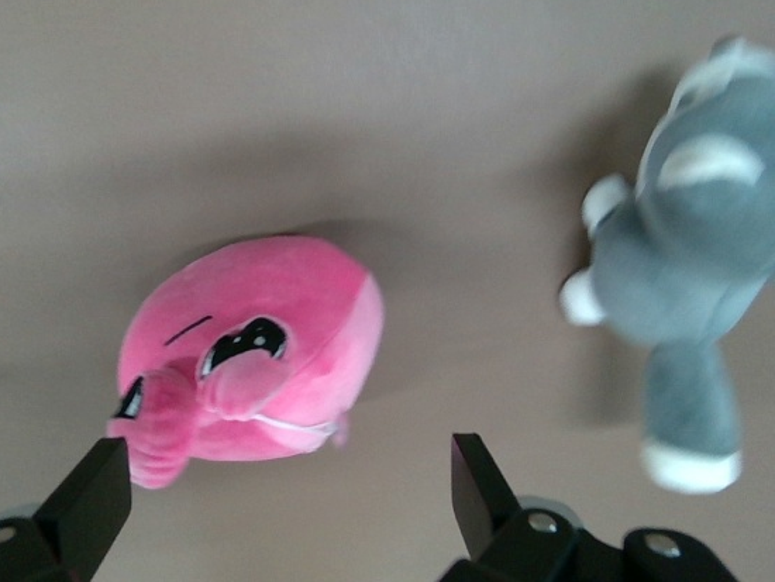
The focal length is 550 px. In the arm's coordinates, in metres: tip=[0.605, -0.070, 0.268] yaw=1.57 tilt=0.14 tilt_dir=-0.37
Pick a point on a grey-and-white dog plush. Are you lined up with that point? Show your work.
Grey-and-white dog plush: at (692, 258)
Spot straight below the gripper: (322, 265)
Error right in the picture ≈ 0.210 m
Error up in the picture ≈ 0.015 m
Picture right, in the arm's axes = (cos(yaw), sin(yaw)) = (cos(1.57), sin(1.57)) = (0.001, 1.000)
Picture up, in the arm's axes = (-sin(yaw), cos(yaw)) = (-1.000, 0.001)
Move = error right × picture right + error up × picture up = 0.210 × (0.001, 1.000) + 0.015 × (-1.000, 0.001) = (-0.015, 0.210) m
Goal = tip + move = (0.605, -0.070) + (-0.015, 0.210) = (0.590, 0.140) m
Distance to move = √((-0.015)² + 0.210²) = 0.211 m
Lined up (within 0.02 m)? 0.211 ≥ 0.02, so no
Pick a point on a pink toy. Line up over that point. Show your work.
Pink toy: at (252, 358)
Spot straight below the gripper: (322, 265)
Error right in the picture ≈ -0.028 m
Error up in the picture ≈ -0.016 m
Picture right, in the arm's axes = (cos(yaw), sin(yaw)) = (cos(1.57), sin(1.57)) = (0.001, 1.000)
Picture up, in the arm's axes = (-sin(yaw), cos(yaw)) = (-1.000, 0.001)
Move = error right × picture right + error up × picture up = -0.028 × (0.001, 1.000) + (-0.016) × (-1.000, 0.001) = (0.016, -0.028) m
Goal = tip + move = (0.605, -0.070) + (0.016, -0.028) = (0.621, -0.098) m
Distance to move = √(0.016² + (-0.028)²) = 0.032 m
Lined up to begin with (within 0.02 m)? 0.032 ≥ 0.02, so no
